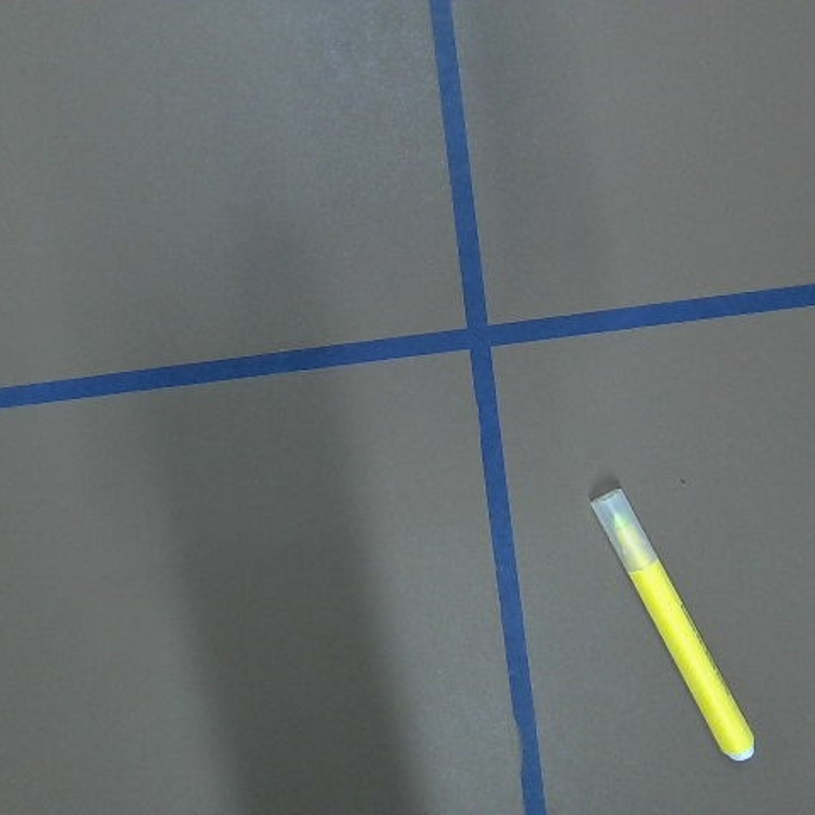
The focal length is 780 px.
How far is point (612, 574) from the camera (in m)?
0.37
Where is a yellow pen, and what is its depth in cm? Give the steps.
Position in the image: (730, 730)
Edge pixels: (604, 494), (745, 757)
Size in pixels = sqrt((745 - 604)^2 + (757 - 494)^2) = 298 px
Real size: about 13.6 cm
Distance from the camera = focal length * real size / size in pixels = 780 * 13.6 / 298 = 35.6 cm
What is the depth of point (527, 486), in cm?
37.1
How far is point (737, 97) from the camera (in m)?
0.36
